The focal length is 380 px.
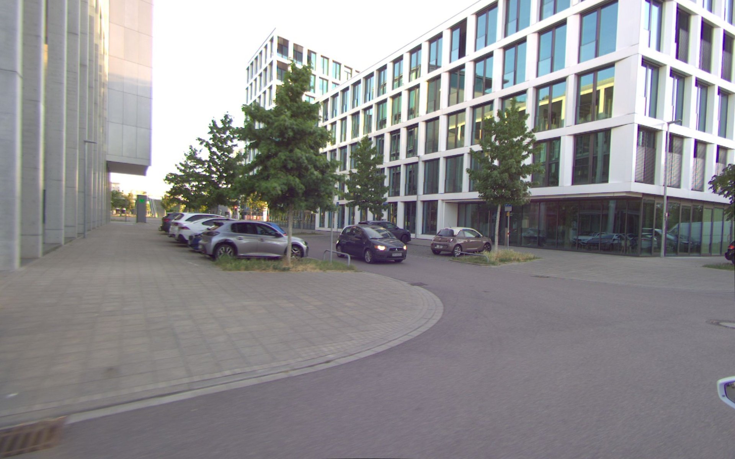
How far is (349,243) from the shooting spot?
16488mm

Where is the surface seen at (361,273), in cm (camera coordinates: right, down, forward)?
(-27, 118, 1119)

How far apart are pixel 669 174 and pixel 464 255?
14335 mm

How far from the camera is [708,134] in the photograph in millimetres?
23203

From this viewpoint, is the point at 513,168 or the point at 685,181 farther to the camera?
the point at 685,181

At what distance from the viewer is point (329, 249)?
17438 mm

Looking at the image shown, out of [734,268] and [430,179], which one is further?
[430,179]

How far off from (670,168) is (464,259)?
1480 centimetres

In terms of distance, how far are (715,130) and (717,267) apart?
1532cm

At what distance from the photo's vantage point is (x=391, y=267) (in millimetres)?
13284

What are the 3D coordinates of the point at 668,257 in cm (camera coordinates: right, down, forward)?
(1460, 119, 1847)

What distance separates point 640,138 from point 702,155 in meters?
6.06

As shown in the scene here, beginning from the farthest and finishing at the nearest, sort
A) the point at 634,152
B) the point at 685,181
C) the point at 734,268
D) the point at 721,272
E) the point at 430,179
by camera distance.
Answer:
the point at 430,179, the point at 685,181, the point at 634,152, the point at 734,268, the point at 721,272

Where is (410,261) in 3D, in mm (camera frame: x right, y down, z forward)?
(1589, 1138, 15075)

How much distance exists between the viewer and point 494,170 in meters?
17.2

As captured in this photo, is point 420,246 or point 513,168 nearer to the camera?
point 513,168

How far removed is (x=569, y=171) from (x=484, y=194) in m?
7.59

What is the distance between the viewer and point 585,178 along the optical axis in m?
21.8

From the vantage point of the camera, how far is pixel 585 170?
2181 centimetres

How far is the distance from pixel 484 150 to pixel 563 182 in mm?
7840

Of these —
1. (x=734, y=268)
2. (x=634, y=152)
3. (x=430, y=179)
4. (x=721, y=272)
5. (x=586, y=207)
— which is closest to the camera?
(x=721, y=272)

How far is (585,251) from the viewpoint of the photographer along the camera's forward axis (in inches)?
796

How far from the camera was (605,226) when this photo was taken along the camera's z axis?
46463mm
